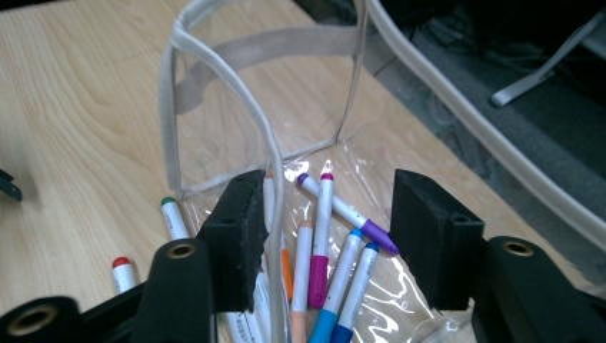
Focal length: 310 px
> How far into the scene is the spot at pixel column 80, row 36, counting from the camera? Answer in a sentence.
From the viewpoint of this photo, the spot at pixel column 80, row 36 is 42.6 cm away.
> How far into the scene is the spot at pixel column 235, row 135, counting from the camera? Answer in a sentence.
From the viewpoint of this photo, the spot at pixel column 235, row 135 is 38.0 cm away.
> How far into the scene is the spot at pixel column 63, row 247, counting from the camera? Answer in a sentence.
From the viewpoint of this photo, the spot at pixel column 63, row 247 is 28.7 cm away.
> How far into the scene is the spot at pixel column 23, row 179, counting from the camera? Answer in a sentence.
From the viewpoint of this photo, the spot at pixel column 23, row 179 is 31.4 cm away.
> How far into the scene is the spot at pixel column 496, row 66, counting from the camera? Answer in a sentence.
From the viewpoint of this photo, the spot at pixel column 496, row 66 is 167.4 cm away.
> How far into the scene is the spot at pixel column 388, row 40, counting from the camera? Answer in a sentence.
From the viewpoint of this photo, the spot at pixel column 388, row 40 is 19.8 cm away.
